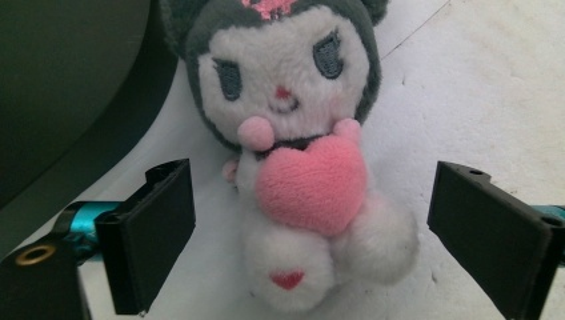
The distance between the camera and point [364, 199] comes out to 8cm.
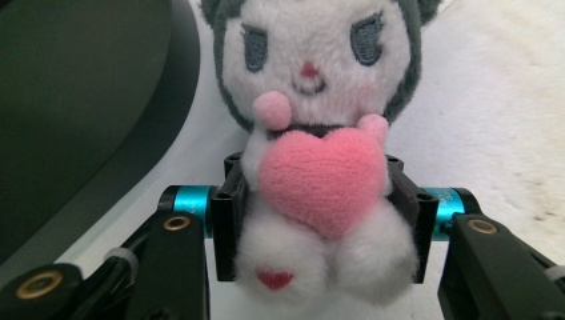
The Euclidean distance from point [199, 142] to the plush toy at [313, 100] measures 9cm.
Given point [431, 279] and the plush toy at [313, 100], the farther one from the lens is point [431, 279].
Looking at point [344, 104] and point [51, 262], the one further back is point [51, 262].
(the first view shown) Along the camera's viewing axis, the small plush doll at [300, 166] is 7cm out.
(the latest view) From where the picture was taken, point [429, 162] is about 13cm away.
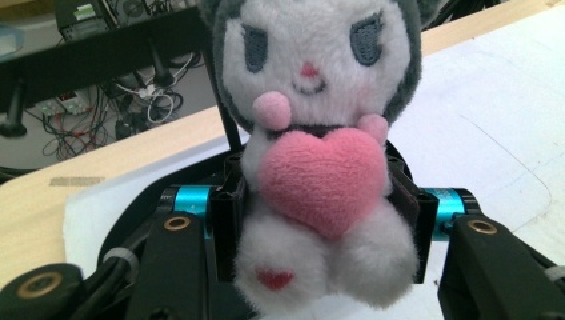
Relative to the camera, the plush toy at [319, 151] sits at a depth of 7cm.
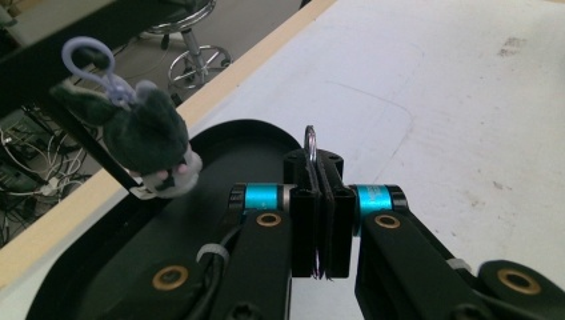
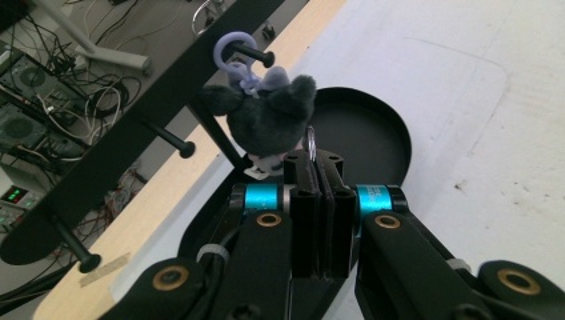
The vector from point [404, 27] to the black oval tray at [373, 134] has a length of 17cm.
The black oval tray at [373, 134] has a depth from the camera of 33cm.
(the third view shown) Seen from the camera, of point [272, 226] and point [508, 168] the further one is point [508, 168].
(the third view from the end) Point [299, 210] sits 7cm from the camera.
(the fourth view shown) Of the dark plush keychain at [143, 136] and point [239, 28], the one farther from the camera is point [239, 28].
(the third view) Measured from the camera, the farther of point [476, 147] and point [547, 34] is point [547, 34].
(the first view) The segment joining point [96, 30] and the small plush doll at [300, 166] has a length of 13cm.
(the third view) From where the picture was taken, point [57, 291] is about 5cm away.
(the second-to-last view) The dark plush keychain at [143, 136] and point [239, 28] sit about 183cm from each other.
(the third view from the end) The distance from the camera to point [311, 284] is 7cm.
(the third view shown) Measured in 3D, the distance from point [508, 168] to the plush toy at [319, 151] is 34cm.
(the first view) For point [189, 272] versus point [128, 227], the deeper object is point [189, 272].
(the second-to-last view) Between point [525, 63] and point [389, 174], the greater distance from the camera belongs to point [525, 63].
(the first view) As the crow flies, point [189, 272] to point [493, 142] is 14cm.
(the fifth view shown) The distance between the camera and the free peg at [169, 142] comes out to 14cm.
